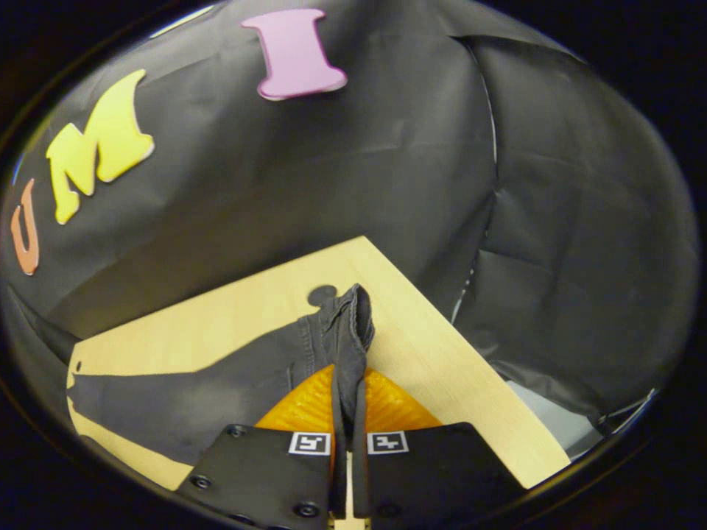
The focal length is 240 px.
sensor-to-jeans at (183, 400) distance: 22 cm
shallower of the spot at (361, 129) and the spot at (225, 361): The spot at (225, 361)
depth at the spot at (454, 159): 53 cm
nearer to lens (the spot at (382, 333) / the spot at (227, 178)): The spot at (382, 333)
3D dist the jeans at (183, 400) to the spot at (361, 129): 63 cm
more distant: the spot at (464, 360) or the spot at (256, 201): The spot at (256, 201)
